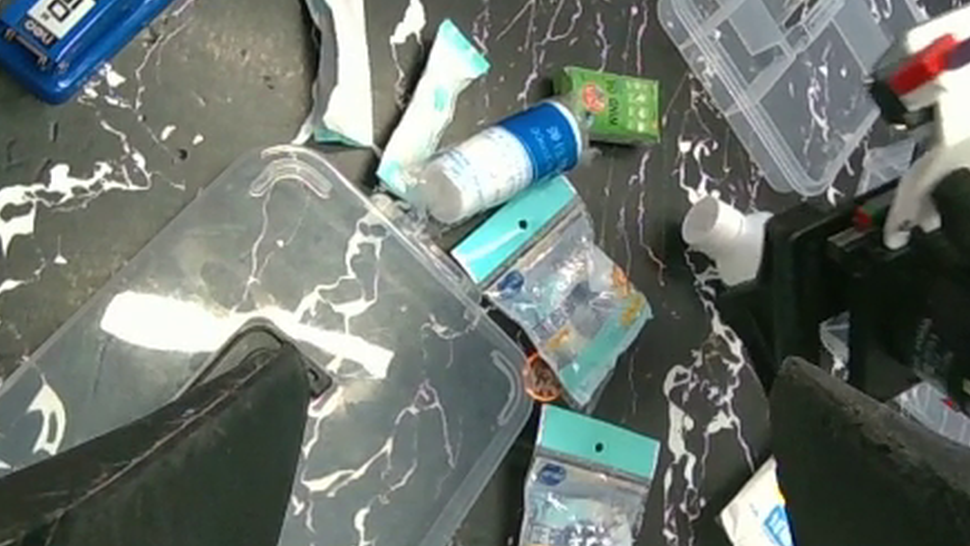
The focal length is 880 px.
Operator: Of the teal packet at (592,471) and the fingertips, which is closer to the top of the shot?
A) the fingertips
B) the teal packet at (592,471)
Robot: A)
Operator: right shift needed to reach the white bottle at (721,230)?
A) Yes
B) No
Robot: A)
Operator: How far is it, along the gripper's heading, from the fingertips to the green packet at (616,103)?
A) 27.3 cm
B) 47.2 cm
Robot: A)
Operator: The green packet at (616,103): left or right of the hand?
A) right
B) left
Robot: A)
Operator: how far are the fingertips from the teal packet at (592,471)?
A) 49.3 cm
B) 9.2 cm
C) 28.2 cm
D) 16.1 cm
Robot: C)
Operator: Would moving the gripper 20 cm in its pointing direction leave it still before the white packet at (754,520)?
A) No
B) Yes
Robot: A)
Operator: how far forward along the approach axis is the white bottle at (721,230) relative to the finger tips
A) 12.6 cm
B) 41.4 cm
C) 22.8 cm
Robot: C)
